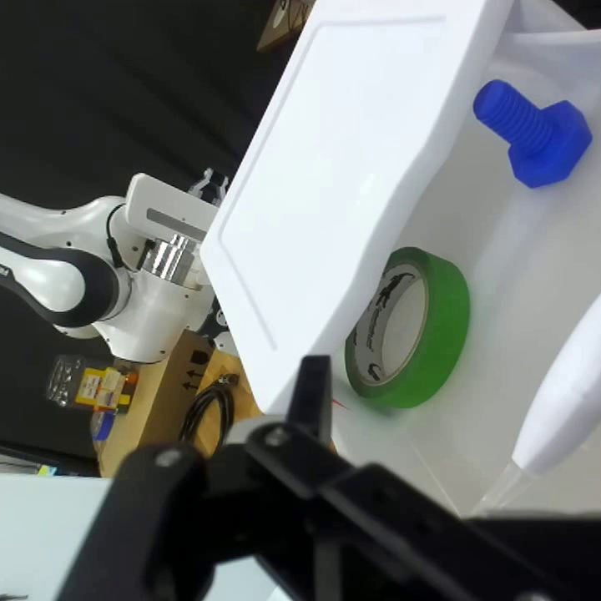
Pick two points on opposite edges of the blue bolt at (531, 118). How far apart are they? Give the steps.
Real size ≈ 6.3 cm
Edges: (507, 82), (568, 175)
Size in the image = √((568 − 507)² + (175 − 82)²) = 111 px
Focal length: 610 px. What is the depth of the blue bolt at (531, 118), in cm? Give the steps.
Distance = focal length × real size / size in the image = 610 × 6.3 / 111 = 34.6 cm
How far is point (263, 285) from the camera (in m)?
0.450
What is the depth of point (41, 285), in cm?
78.5
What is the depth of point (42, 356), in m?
1.987
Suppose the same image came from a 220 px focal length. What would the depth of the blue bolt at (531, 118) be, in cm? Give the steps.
Distance = focal length × real size / size in the image = 220 × 6.3 / 111 = 12.5 cm
